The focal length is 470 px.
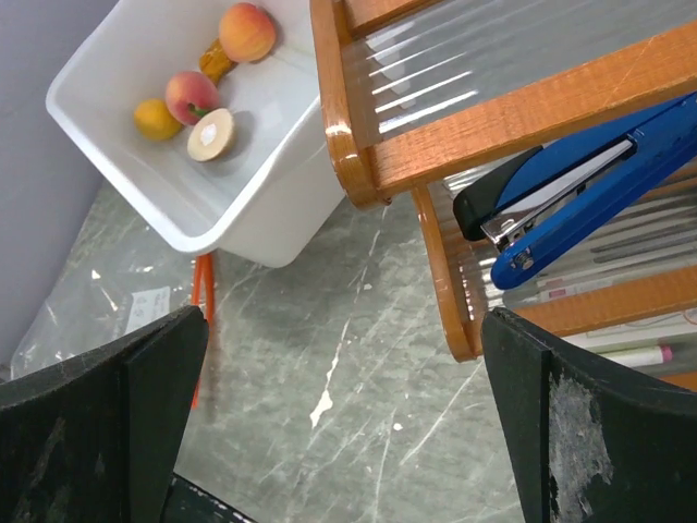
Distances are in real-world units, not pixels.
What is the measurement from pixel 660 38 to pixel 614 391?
129 millimetres

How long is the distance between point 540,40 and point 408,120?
0.06 m

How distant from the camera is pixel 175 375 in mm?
125

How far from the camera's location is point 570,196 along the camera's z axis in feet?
0.86

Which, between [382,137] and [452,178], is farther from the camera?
[452,178]

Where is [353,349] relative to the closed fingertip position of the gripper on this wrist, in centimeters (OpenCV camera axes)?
(0.7, 7.1, 33.0)

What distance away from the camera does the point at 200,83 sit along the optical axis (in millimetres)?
643

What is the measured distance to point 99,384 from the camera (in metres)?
0.09

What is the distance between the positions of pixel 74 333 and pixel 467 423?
555 millimetres

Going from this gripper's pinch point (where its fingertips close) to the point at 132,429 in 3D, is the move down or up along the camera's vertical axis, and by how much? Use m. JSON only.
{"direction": "down", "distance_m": 0.018}

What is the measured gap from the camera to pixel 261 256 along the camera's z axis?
0.49 meters

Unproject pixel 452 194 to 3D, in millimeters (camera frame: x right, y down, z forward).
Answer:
(66, -42, 297)

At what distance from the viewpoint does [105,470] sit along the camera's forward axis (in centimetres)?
9.1

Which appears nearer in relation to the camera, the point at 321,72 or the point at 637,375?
the point at 637,375

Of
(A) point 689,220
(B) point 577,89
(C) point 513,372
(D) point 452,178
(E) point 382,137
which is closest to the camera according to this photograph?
(C) point 513,372

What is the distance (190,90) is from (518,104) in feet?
1.89

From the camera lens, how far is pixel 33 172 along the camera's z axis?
692 millimetres

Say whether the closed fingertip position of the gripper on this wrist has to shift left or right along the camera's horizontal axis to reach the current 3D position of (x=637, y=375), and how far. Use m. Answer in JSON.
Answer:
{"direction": "right", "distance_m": 0.054}

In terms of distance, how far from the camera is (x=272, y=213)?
44.8 cm

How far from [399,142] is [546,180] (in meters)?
0.13

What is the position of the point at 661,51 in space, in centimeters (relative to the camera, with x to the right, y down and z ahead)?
(9.9, -6.6, 14.4)

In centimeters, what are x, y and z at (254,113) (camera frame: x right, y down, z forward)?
(-12.9, -20.3, 65.1)

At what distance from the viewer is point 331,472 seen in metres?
0.45

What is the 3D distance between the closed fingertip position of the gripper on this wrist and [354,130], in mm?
69

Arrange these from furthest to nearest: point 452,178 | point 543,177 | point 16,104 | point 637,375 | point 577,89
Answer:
point 16,104, point 452,178, point 543,177, point 577,89, point 637,375

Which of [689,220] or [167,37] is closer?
[689,220]
